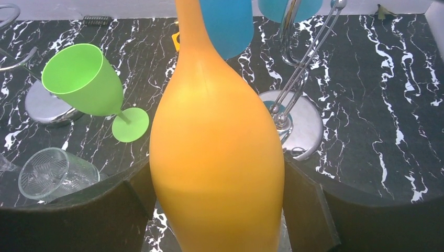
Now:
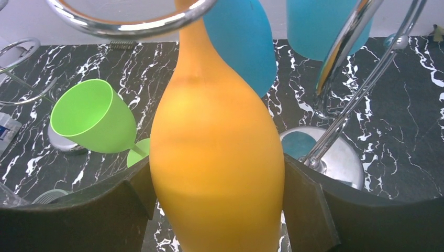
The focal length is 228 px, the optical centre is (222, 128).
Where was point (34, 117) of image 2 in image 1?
[6, 93]
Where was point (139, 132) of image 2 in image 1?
[123, 100]
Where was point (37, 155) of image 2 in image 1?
[15, 129]
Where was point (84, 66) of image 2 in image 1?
[56, 42]
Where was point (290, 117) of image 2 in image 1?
[262, 84]
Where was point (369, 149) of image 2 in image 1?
[327, 108]
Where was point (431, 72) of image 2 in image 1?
[375, 44]
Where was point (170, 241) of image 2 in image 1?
hidden
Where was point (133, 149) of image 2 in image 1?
[119, 116]
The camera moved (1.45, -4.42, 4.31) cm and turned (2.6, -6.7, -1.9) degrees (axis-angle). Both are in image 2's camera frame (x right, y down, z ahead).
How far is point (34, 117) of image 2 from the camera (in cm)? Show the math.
Same point in image 1: (6, 93)
Lens distortion: small
Corrected for the turn = (6, 93) rotated by (-2.6, 6.7, 1.9) degrees = (54, 100)
Shift in x = 54 - 34 = 20 px
Pixels from centre = 54 - 222 = -168 px
Depth = (focal length * move right - pixels from centre * move ahead) / shift = (228 * 1.45 - (-168) * 4.31) / 20 = (330.6 - (-724.08)) / 20 = 1054.68 / 20 = 52.7 cm
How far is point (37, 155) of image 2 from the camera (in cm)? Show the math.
Same point in image 1: (15, 129)
Lens distortion: small
Corrected for the turn = (15, 129) rotated by (-2.6, 6.7, 1.9) degrees = (59, 133)
Shift in x = 59 - 37 = 22 px
Pixels from centre = 59 - 222 = -163 px
Depth = (focal length * move right - pixels from centre * move ahead) / shift = (228 * 1.45 - (-163) * 4.31) / 22 = (330.6 - (-702.53)) / 22 = 1033.13 / 22 = 47.0 cm
